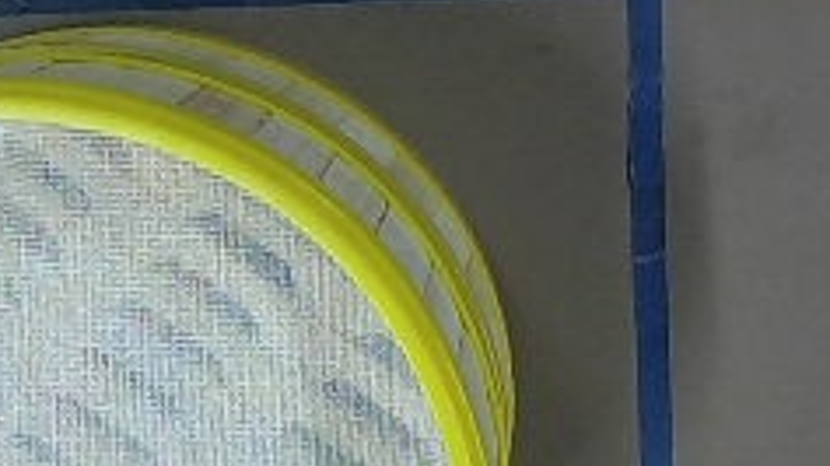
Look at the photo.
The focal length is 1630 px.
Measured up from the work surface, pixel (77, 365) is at 9cm.
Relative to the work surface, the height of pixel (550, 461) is 0cm.
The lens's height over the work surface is 47cm.
